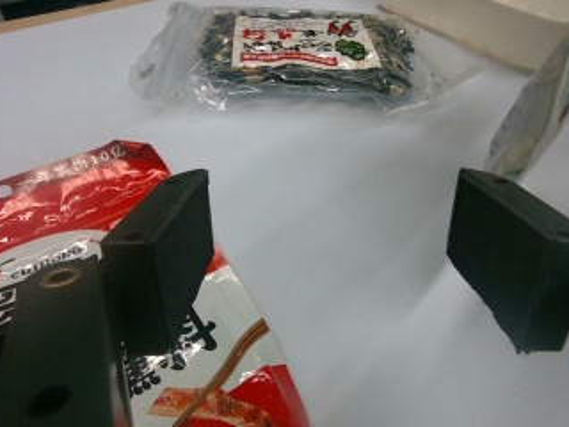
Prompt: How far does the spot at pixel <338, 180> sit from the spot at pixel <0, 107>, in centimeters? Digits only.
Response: 24.7

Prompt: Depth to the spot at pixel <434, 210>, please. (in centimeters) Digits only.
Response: 23.5

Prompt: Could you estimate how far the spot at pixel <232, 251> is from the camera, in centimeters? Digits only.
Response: 20.9

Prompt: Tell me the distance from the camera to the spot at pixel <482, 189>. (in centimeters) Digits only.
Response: 9.1

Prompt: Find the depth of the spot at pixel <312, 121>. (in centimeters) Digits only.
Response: 29.3

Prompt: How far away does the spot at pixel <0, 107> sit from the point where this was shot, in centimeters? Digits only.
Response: 28.7

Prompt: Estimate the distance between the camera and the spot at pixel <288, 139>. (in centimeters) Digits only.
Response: 27.6

